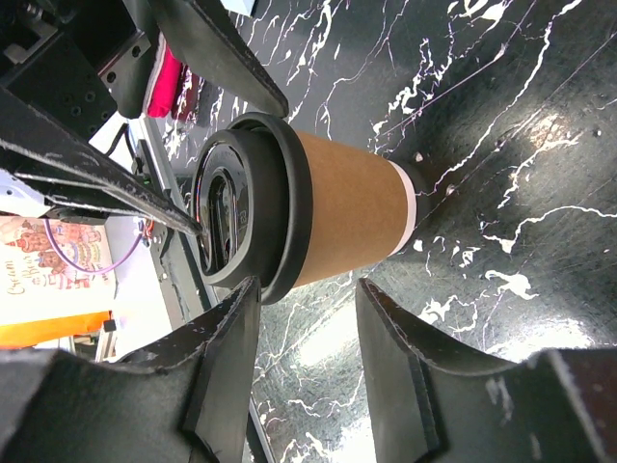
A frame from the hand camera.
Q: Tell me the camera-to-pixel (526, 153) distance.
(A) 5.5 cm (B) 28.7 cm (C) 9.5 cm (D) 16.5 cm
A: (D) 16.5 cm
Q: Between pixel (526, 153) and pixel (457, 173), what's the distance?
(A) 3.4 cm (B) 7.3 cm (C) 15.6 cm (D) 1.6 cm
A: (A) 3.4 cm
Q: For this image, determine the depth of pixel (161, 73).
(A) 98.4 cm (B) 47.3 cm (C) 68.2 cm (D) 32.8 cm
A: (B) 47.3 cm
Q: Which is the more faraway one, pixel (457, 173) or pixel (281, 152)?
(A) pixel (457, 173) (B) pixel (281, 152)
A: (A) pixel (457, 173)
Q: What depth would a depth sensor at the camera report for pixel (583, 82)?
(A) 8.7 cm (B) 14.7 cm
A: (B) 14.7 cm
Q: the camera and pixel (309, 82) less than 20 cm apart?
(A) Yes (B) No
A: (B) No
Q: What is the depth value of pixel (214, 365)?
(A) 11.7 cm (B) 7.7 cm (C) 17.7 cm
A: (B) 7.7 cm
